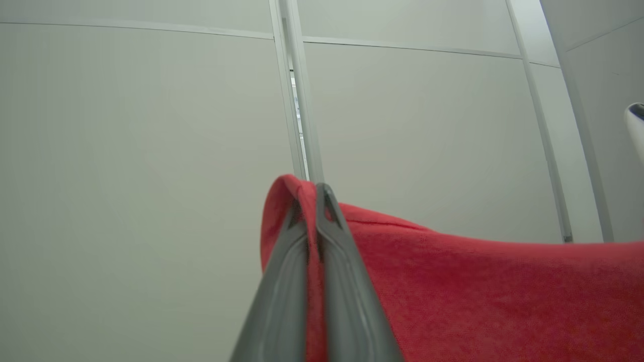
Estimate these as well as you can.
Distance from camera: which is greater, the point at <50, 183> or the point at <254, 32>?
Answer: the point at <254, 32>
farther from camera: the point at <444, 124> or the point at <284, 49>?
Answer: the point at <444, 124>
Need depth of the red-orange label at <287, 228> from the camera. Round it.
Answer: I don't see a red-orange label.
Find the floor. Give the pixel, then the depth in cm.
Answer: I can't find the floor in this picture.
